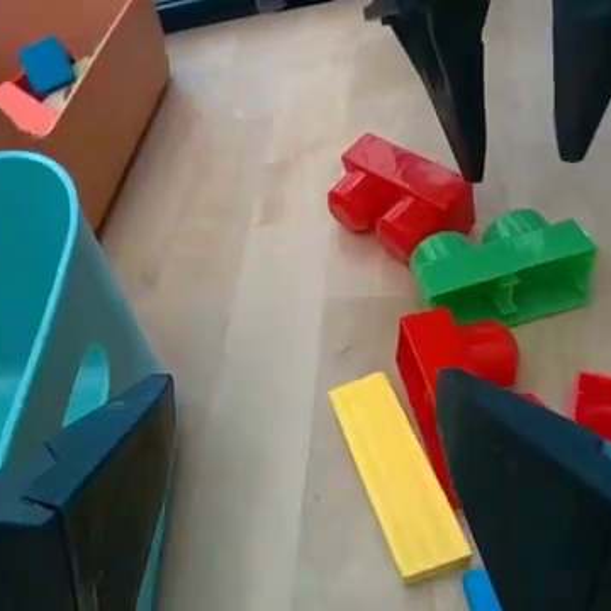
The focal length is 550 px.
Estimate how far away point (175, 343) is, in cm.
27.0
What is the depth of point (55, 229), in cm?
19.9
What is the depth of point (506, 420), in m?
0.081
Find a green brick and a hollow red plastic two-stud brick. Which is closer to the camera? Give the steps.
Green brick: pixel (511, 280), depth ~ 20.6 cm
Hollow red plastic two-stud brick: pixel (399, 196), depth ~ 24.8 cm
Depths: 20.6 < 24.8
Closer: green brick
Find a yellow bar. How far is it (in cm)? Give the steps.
Position in the image: (428, 545)
Edges: (361, 381), (439, 571)
Span in the image = sqrt((439 - 361)**2 + (571 - 381)**2) = 205 px
Actual span ~ 7.0 cm
Depth = focal length * actual span / span in the image = 550 * 7.0 / 205 = 18.8 cm
